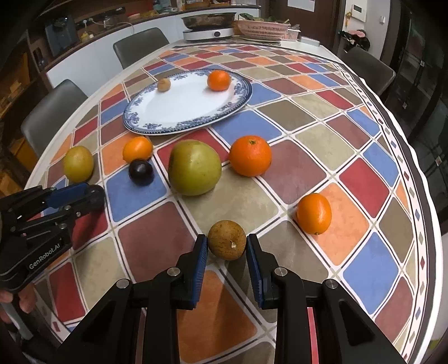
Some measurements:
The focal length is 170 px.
Going sideways from the left border of the picture to the greenish fruit near (195, 163), would the path cross the yellow fruit near (80, 156)'s horizontal position?
Yes.
If the yellow fruit near (80, 156) drifted to the left in the image, would it gain clearance from the small brown fruit near (226, 238)?
Yes.
If pixel rows were numbered from the bottom of the photo upward, which of the greenish fruit near (195, 163) or the small brown fruit near (226, 238) would sit on a lower-numbered row?
The small brown fruit.
